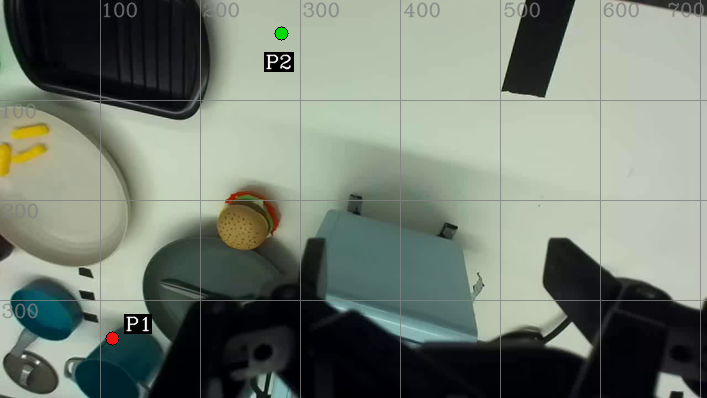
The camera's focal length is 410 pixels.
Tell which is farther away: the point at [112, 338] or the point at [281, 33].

It would be the point at [112, 338].

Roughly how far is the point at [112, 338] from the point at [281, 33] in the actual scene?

About 58 centimeters.

